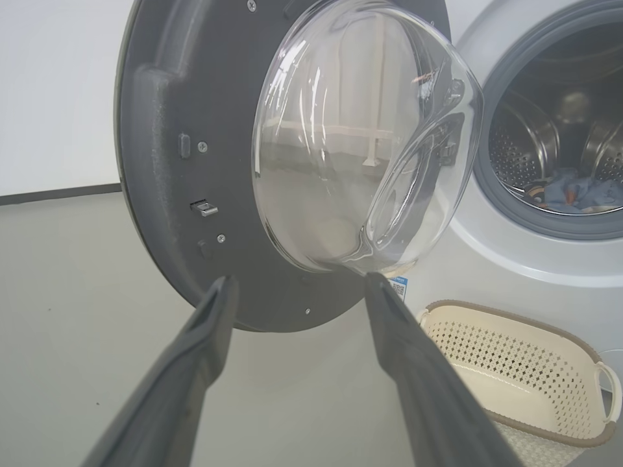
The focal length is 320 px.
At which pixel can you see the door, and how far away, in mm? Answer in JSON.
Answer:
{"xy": [167, 194], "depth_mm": 216}

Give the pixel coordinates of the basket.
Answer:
(543, 428)

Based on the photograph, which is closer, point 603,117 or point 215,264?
point 215,264

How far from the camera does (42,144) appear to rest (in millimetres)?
1221

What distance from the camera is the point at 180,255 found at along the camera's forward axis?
0.24m

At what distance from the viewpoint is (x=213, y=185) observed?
0.24 meters

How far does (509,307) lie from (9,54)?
171.6 cm

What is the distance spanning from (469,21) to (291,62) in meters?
0.33

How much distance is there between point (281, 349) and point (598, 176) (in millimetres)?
705

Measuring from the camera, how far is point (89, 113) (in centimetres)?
120.3

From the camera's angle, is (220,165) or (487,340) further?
(487,340)

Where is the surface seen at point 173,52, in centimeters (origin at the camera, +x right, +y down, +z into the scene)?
(-8.5, -11.2, 19.0)

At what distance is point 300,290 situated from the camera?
361mm

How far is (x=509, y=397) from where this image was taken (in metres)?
0.56

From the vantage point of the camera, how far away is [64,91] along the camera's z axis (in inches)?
45.25

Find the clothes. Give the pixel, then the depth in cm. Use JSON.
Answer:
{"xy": [583, 194], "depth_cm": 57.2}

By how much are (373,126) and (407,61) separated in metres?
0.07

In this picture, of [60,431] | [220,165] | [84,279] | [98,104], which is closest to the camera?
[220,165]

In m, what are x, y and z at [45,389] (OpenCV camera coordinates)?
(-0.518, 0.305, 0.597)

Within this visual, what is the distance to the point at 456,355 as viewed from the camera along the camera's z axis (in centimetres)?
62.6
